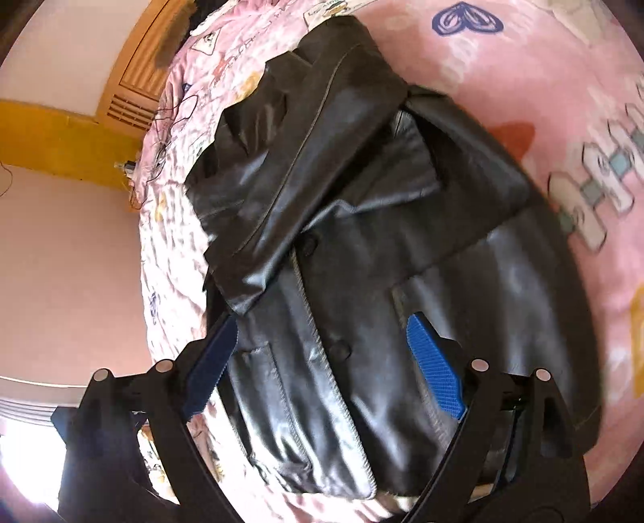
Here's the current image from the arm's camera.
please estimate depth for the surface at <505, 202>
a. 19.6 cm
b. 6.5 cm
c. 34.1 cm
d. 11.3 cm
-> a
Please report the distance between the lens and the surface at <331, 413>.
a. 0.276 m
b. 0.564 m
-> a
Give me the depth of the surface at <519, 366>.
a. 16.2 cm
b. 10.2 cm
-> a
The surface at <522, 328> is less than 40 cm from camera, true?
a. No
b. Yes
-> b
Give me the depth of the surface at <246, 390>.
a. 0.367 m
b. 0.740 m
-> a
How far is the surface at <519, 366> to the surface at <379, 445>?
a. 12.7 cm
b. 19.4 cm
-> b
